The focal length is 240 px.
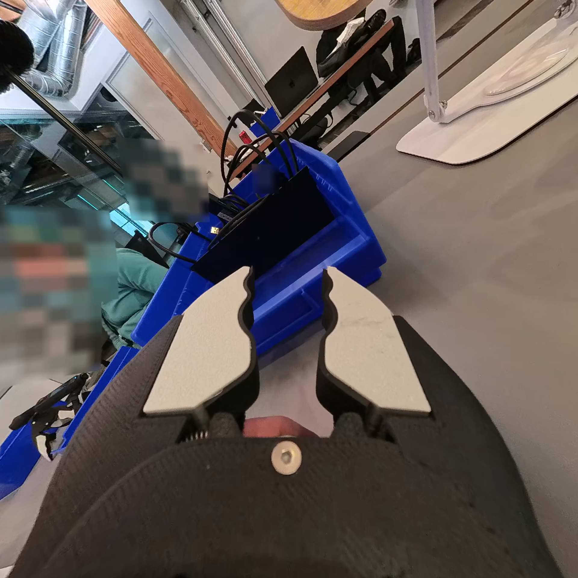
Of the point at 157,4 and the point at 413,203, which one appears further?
the point at 157,4

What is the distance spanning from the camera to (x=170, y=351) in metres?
0.08

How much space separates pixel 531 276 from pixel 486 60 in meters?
0.39

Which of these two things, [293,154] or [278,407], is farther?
[293,154]

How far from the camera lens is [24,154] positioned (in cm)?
363.5

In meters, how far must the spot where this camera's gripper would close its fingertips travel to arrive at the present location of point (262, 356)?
0.13

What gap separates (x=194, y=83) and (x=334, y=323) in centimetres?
427.9

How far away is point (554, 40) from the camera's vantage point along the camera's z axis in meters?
0.25

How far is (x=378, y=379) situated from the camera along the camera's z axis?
0.225ft

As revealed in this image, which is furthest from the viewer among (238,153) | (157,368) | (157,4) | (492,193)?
(157,4)

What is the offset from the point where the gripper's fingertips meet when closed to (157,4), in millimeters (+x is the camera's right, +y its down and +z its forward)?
(-1461, -3147, 2553)

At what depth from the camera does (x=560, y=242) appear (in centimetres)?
13.7

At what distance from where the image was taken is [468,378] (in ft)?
0.41

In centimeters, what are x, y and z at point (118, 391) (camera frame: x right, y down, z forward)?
(-4.6, 2.8, 6.5)

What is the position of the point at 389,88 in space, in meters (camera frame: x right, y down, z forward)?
(1.318, -2.627, 3.185)

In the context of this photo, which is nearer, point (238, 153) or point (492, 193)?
point (492, 193)

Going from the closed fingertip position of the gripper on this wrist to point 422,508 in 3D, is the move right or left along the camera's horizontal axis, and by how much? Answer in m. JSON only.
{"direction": "right", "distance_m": 0.023}

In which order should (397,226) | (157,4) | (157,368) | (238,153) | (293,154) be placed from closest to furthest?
(157,368) → (397,226) → (293,154) → (238,153) → (157,4)

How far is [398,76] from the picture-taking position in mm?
3096

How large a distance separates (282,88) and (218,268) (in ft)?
5.86

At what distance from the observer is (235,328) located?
0.09m

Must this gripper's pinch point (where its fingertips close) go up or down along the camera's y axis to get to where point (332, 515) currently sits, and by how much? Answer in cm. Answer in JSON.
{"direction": "down", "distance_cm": 4.9}

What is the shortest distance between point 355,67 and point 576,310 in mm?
1785

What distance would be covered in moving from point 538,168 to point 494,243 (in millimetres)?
74

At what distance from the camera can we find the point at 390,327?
3.40 inches

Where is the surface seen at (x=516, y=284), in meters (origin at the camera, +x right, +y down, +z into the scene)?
(0.130, -0.003, 0.138)

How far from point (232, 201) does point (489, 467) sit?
381 mm
